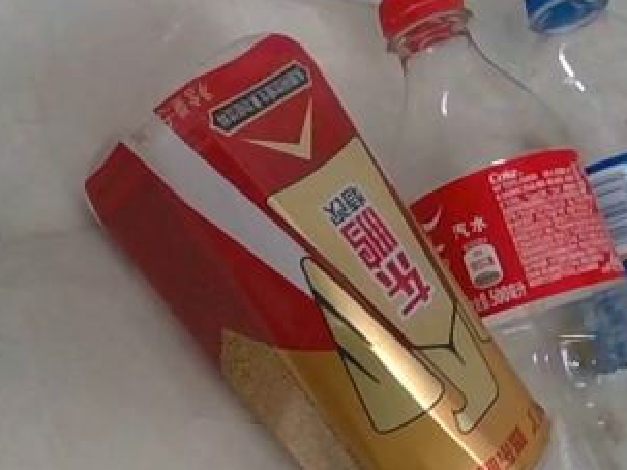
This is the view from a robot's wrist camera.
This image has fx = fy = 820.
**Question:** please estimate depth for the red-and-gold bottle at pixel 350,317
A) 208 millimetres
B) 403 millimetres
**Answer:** A

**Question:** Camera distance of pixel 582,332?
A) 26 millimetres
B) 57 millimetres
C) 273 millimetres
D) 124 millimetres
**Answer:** C

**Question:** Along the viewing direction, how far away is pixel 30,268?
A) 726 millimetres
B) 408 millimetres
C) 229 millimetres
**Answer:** C

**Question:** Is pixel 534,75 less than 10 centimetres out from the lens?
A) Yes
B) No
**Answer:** B

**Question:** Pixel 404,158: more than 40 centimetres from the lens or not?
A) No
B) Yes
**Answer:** A

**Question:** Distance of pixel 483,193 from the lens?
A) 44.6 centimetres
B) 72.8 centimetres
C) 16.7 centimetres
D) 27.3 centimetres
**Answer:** D

